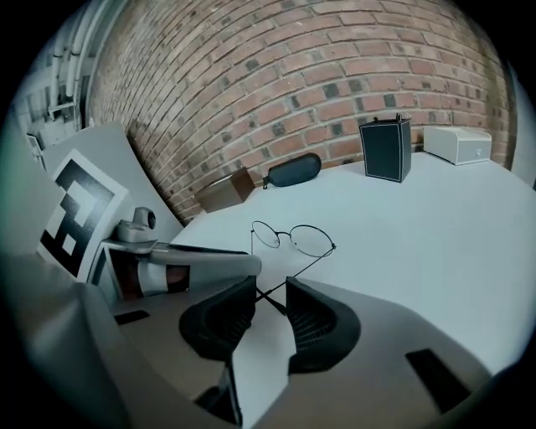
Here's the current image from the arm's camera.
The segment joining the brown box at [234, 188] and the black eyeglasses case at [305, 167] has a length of 0.225 metres.
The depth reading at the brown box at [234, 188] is 0.395 metres.
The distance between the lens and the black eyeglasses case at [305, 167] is 0.326 metres.
